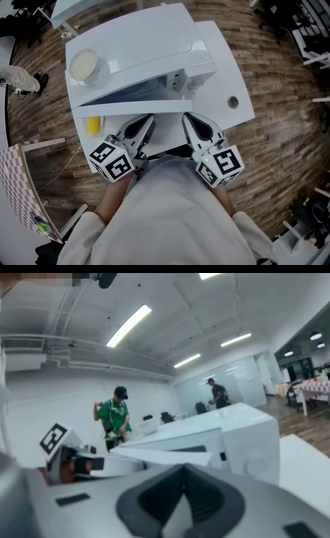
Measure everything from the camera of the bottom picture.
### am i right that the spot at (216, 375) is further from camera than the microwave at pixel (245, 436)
Yes

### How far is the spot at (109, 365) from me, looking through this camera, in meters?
Its depth is about 2.959m.

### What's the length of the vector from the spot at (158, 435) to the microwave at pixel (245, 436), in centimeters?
Straight line: 24.6cm.

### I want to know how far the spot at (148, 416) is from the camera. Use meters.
Somewhere near 3.425m.

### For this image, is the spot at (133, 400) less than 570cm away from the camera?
Yes

